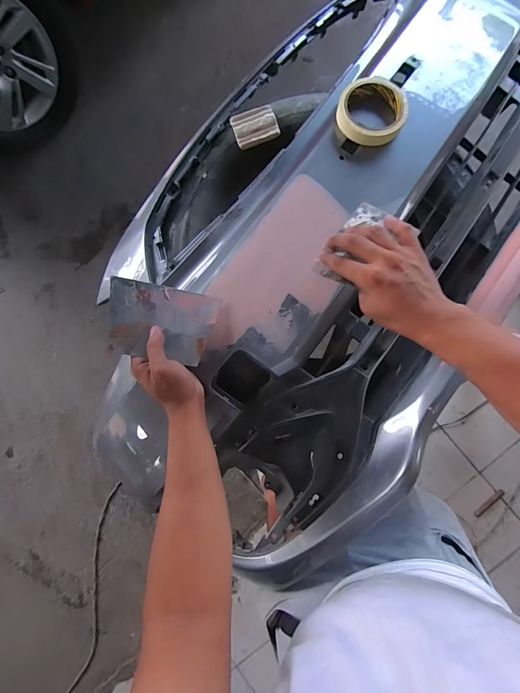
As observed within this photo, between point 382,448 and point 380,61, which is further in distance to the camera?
point 380,61

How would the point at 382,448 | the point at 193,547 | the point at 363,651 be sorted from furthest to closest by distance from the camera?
the point at 382,448, the point at 193,547, the point at 363,651

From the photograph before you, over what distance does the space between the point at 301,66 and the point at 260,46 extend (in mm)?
269

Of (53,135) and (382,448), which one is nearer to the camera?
(382,448)

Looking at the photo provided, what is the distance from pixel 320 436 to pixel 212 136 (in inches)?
20.36

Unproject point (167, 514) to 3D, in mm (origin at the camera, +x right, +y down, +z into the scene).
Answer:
(-103, 187, 362)

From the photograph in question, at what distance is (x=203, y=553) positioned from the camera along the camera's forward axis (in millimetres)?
349

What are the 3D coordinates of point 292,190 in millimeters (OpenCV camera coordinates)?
(47, -225, 468)

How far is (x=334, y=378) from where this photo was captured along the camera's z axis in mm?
456

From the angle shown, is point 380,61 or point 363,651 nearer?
point 363,651

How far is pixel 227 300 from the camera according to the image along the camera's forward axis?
454 mm

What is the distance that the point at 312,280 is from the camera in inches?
17.70

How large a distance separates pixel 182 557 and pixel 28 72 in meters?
1.891

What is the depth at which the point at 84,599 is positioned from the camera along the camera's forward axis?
1.377 meters

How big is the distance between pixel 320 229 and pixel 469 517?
141.0cm

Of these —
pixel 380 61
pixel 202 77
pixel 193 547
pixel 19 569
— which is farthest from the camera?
pixel 202 77

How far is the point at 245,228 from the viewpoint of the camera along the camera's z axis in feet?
1.544

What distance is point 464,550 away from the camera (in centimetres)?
51.7

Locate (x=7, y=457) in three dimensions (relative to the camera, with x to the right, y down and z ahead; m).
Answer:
(-1.101, 0.486, 1.418)

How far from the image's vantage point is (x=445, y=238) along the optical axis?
1.555 feet

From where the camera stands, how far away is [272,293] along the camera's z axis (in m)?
0.452

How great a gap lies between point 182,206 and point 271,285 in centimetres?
22.8

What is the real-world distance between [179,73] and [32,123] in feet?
2.363
